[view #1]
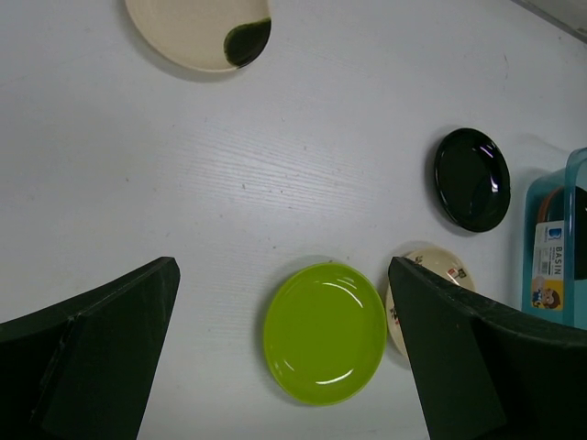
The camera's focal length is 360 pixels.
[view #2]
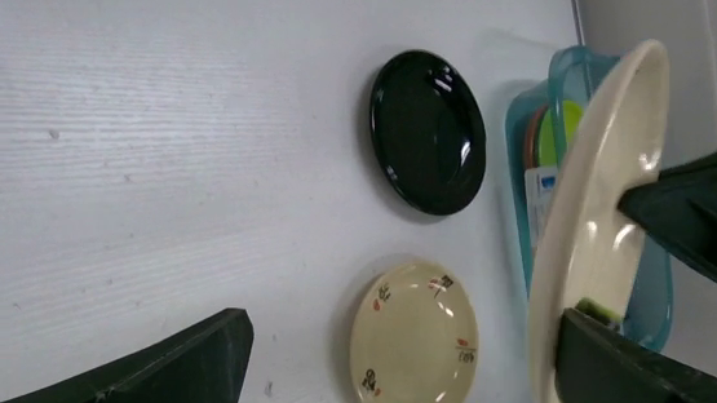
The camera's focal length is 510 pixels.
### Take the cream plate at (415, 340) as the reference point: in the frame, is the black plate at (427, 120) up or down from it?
Up

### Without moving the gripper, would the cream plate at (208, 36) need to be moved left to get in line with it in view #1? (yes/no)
No

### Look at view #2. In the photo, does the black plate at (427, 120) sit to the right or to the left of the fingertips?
Right

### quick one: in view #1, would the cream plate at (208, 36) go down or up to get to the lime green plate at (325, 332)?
Down

